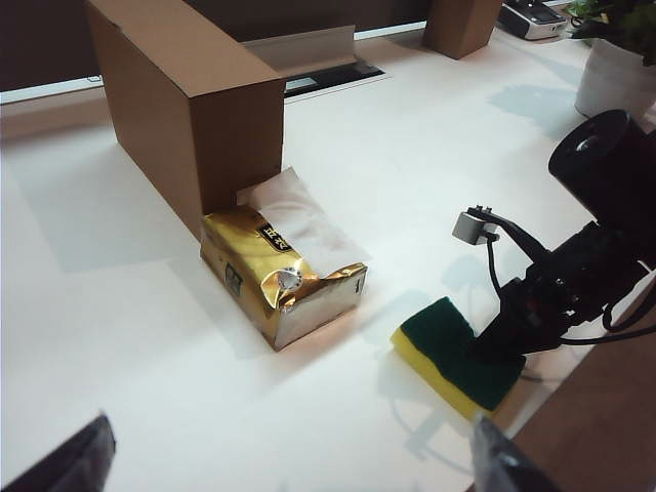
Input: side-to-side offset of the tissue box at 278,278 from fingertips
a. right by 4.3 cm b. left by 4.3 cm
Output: b
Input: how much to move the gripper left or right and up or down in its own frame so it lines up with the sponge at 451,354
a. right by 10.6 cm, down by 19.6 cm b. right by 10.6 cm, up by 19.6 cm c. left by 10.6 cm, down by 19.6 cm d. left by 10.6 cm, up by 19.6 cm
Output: a
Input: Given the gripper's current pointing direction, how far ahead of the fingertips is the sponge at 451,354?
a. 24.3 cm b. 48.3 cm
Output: a
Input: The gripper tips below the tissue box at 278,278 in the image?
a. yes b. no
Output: a
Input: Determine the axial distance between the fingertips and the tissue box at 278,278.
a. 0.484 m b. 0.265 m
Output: b
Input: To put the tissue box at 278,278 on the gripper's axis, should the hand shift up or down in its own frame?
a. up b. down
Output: b
